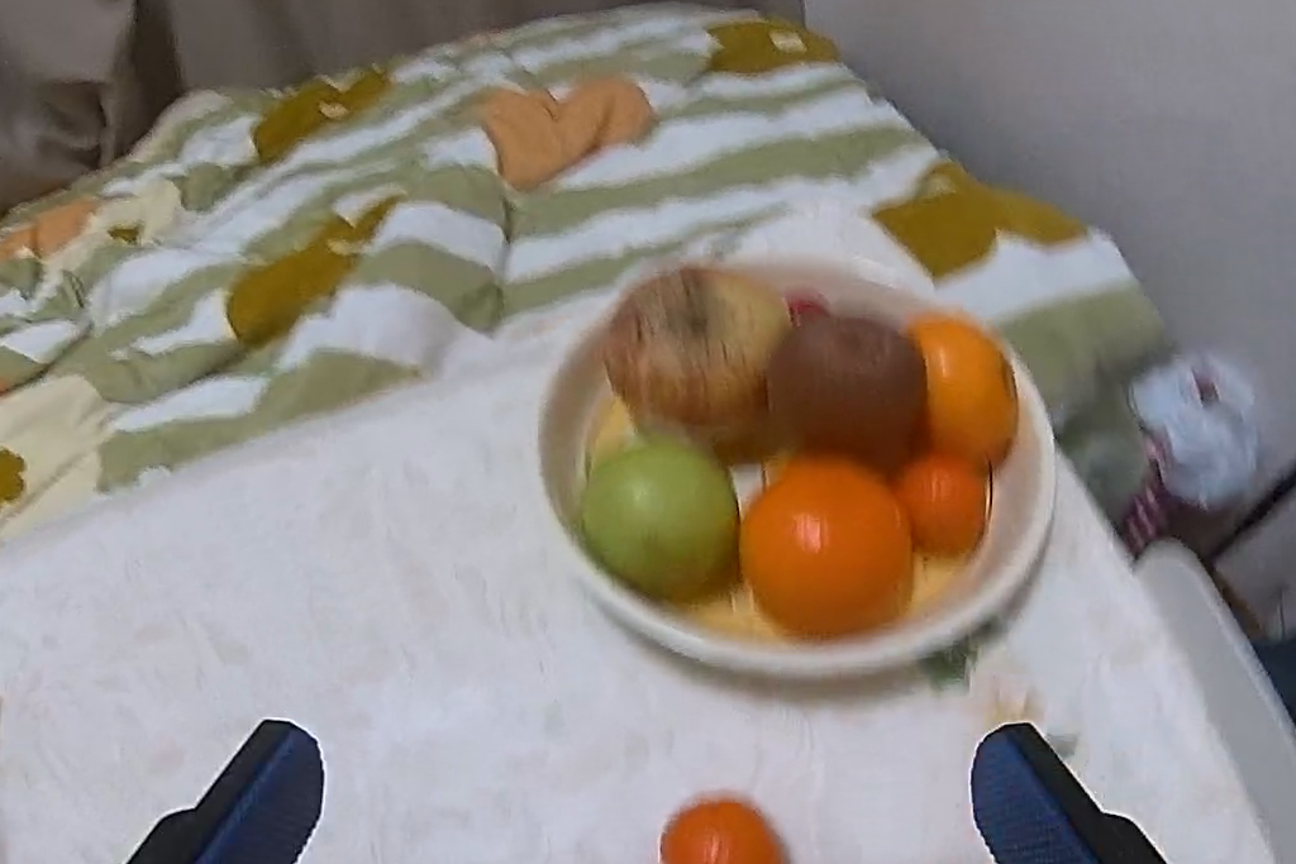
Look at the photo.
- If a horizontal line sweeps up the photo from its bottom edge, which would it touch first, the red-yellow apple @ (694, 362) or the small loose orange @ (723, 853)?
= the small loose orange
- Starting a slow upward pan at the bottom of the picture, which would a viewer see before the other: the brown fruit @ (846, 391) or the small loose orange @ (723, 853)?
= the small loose orange
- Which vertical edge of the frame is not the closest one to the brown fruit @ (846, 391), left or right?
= left
